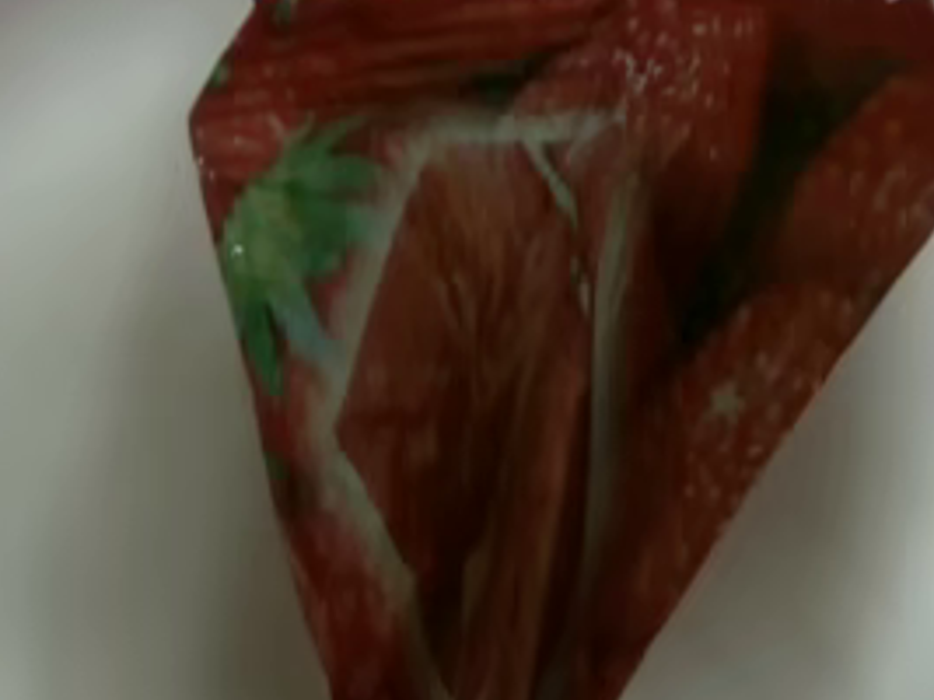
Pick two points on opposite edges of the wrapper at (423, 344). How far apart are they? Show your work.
True size ≈ 4.6 cm
Endpoints: (212, 223), (728, 520)
Size in pixels = √((728 - 212)² + (520 - 223)²) = 595 px
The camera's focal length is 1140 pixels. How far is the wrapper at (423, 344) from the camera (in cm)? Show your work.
Distance from the camera = focal length × true size / size in pixels = 1140 × 4.6 / 595 = 8.8 cm
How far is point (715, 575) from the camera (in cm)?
9.9
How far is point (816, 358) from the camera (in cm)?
8.5
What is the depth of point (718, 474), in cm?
8.9
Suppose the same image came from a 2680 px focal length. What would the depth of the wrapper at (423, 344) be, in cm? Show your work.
Distance from the camera = focal length × true size / size in pixels = 2680 × 4.6 / 595 = 20.7 cm
